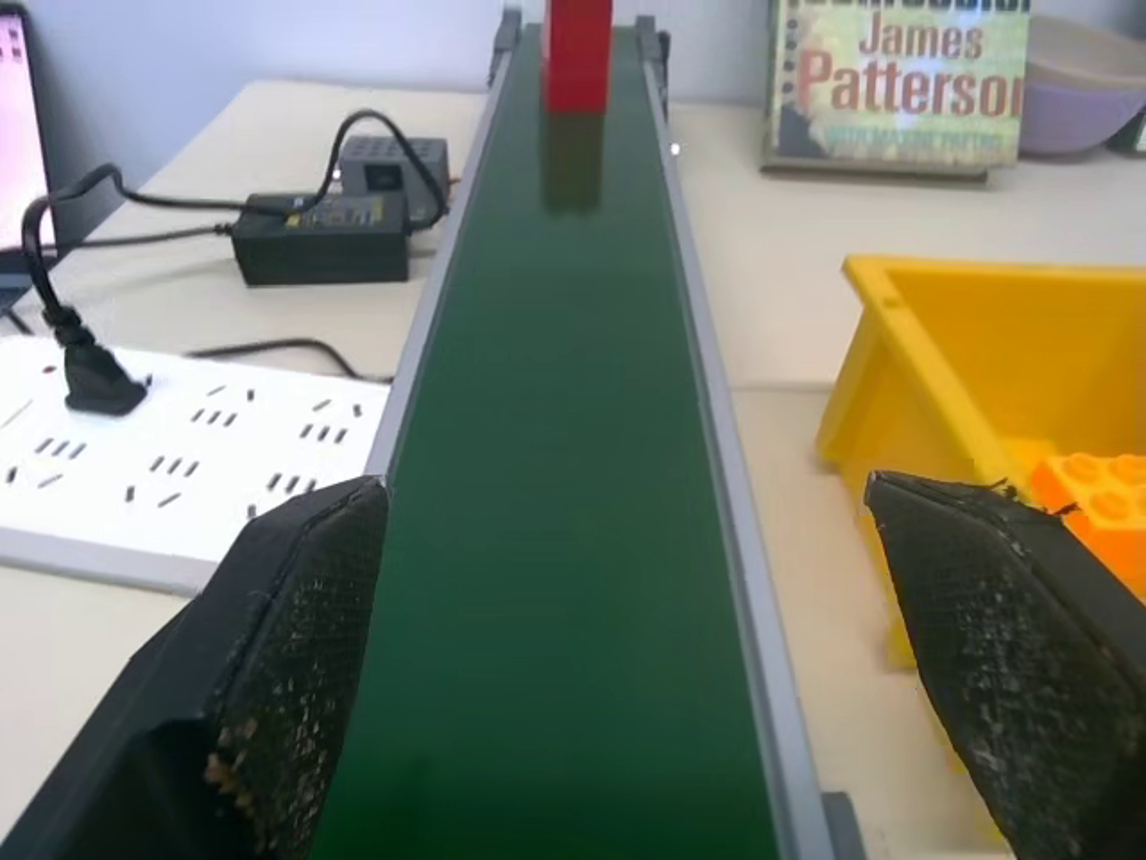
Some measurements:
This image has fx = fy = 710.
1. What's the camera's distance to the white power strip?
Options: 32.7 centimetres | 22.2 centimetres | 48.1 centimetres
22.2 centimetres
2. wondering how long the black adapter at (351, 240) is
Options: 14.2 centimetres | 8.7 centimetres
8.7 centimetres
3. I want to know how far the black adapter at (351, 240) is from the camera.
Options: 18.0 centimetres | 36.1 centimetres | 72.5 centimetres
36.1 centimetres
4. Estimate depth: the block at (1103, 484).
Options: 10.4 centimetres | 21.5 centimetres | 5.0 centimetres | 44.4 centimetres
21.5 centimetres
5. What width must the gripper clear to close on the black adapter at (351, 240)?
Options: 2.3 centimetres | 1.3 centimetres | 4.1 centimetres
4.1 centimetres
